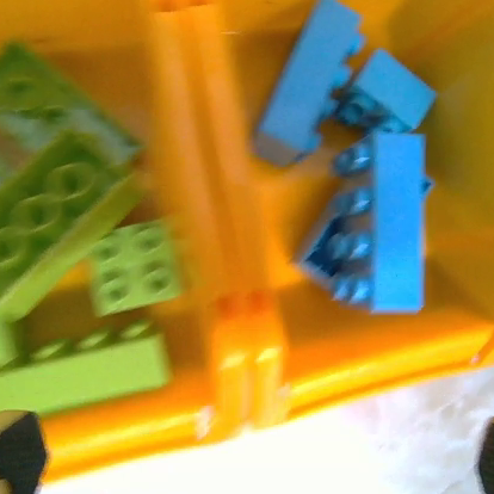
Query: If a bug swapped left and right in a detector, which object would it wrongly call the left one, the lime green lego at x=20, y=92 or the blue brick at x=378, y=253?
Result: the blue brick
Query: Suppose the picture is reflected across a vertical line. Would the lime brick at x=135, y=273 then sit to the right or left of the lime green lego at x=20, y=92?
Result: left
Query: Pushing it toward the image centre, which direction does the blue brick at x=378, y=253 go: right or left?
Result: left
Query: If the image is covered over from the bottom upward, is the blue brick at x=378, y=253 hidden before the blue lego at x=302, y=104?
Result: yes
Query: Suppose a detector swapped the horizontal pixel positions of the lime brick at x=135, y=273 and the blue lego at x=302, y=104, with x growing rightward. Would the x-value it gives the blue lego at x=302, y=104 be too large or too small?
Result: too small
